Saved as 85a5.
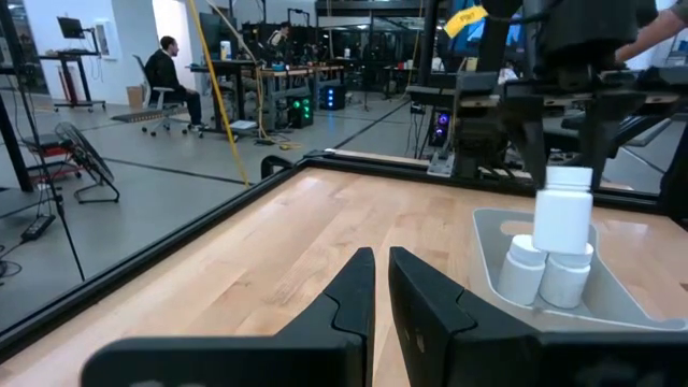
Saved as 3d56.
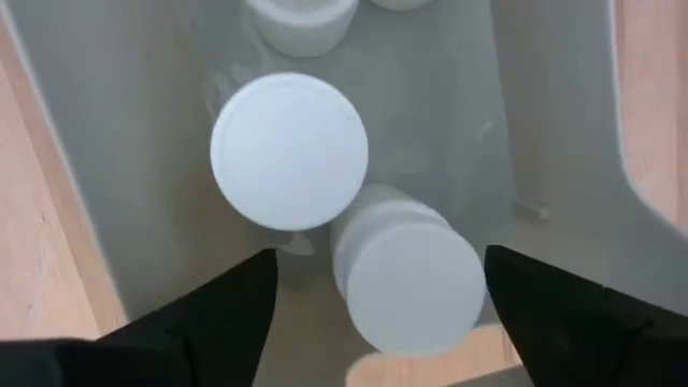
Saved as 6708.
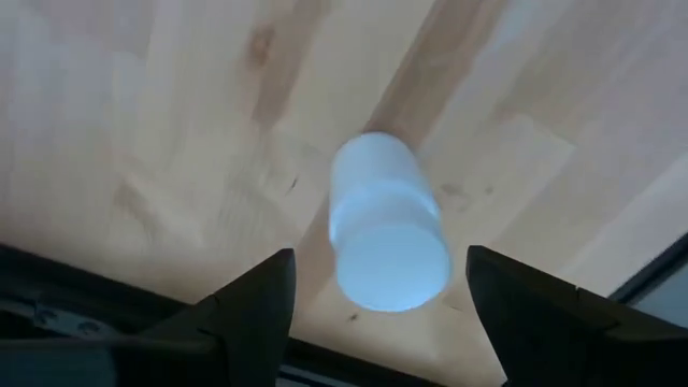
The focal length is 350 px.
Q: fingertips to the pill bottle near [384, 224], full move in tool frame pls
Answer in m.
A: right: 0.001 m; up: 0.013 m; back: 0.002 m
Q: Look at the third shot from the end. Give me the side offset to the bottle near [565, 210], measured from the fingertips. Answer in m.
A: right: 0.165 m
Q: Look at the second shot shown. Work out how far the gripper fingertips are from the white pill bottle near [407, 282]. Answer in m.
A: 0.027 m
